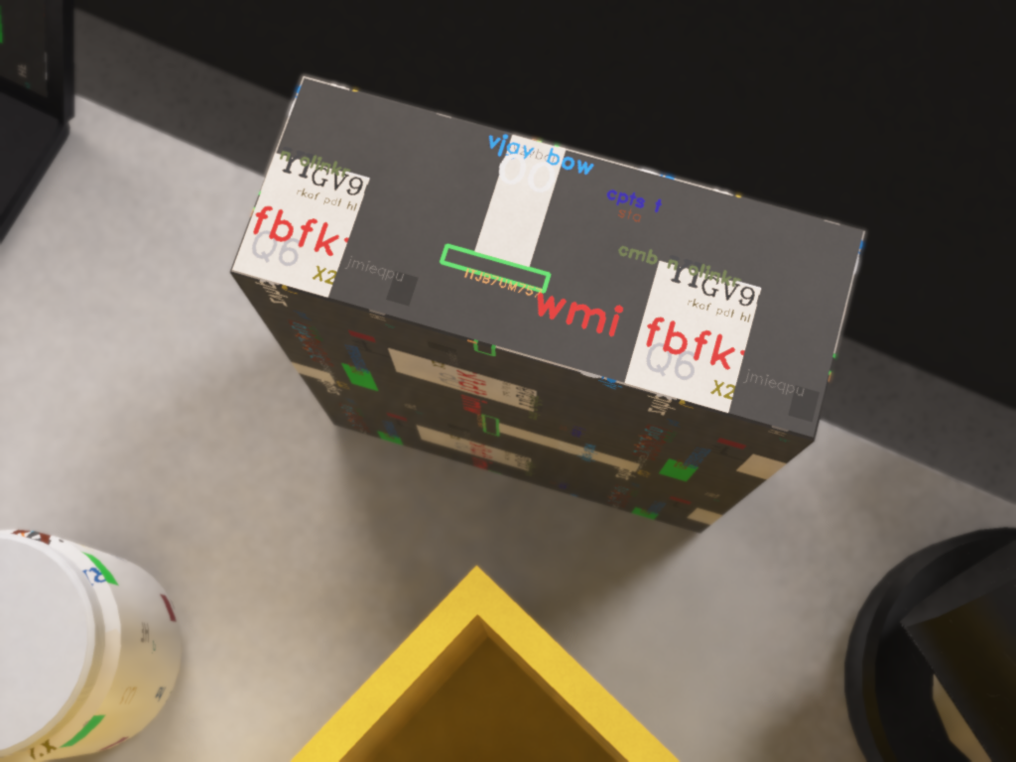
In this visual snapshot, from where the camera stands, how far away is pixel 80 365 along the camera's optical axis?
1.813 ft

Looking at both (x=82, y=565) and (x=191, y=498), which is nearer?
(x=82, y=565)

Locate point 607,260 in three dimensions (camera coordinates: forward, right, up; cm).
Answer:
(34.3, 2.8, 3.4)

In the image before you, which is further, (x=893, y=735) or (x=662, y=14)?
(x=662, y=14)

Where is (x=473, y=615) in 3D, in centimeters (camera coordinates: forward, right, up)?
(35.8, -1.0, -6.8)

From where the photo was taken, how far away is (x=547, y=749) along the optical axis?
0.509 metres

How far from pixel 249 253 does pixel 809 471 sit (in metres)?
0.293

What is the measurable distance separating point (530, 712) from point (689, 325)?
236mm

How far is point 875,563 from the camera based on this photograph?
530 mm

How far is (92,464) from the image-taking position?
0.542m

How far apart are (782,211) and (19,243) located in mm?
374

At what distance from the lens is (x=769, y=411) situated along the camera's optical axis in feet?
1.092

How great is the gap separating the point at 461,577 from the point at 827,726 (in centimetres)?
16.5

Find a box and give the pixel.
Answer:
(544,306)

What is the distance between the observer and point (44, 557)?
0.423 m

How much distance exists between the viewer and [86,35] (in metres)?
1.282

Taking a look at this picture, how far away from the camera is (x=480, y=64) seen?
1002mm
